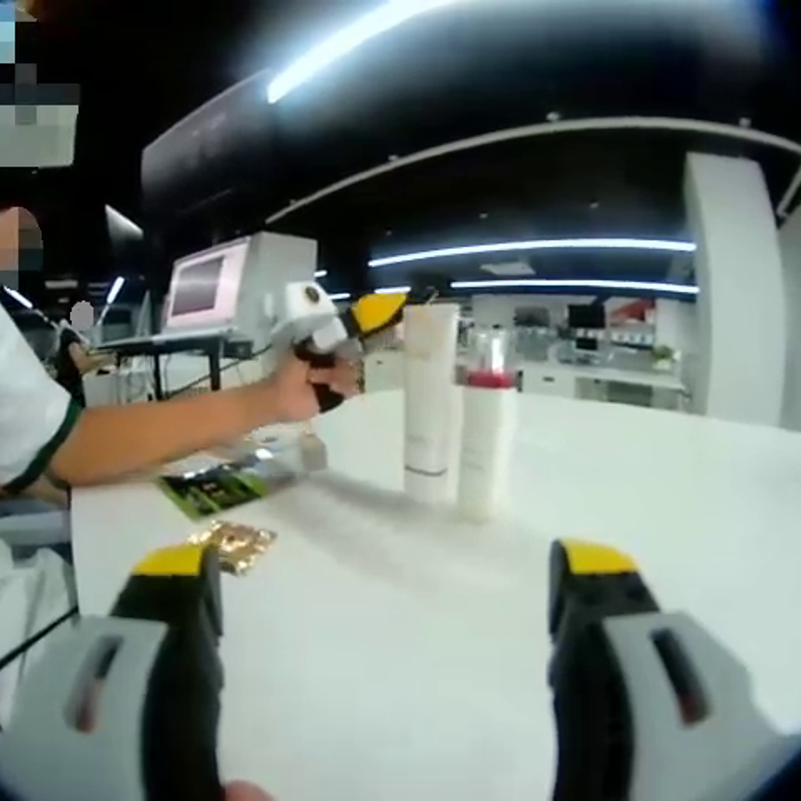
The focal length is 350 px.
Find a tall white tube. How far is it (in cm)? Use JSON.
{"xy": [431, 324], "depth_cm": 30.6}
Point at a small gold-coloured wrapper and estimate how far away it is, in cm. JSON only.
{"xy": [239, 543], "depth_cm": 23.9}
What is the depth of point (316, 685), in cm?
12.0
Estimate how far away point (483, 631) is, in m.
0.157
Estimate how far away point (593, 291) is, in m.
4.375
